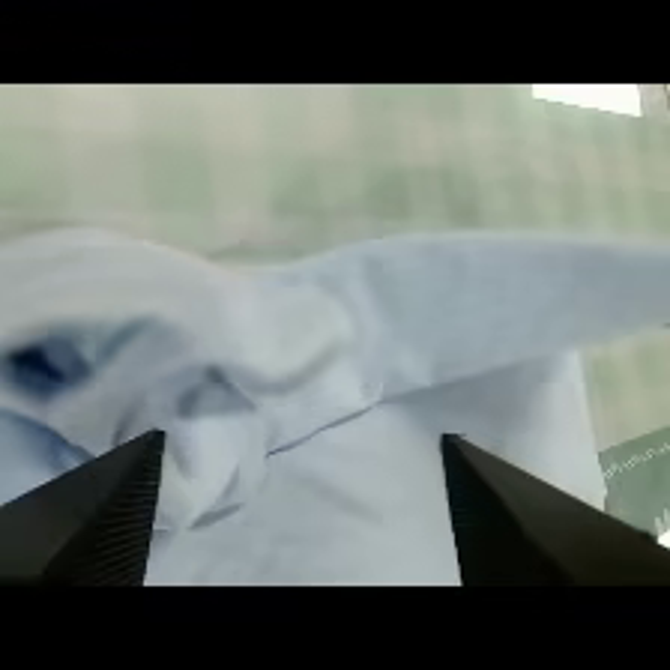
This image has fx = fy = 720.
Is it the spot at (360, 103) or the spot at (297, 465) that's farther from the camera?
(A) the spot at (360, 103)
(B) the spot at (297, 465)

A

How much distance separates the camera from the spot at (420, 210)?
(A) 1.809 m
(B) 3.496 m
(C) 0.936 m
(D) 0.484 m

D

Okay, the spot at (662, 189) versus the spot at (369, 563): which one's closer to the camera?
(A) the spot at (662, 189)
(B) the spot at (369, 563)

B

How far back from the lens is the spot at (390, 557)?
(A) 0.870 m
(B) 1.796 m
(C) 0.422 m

C

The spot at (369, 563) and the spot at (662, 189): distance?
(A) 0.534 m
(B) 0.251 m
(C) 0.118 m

A

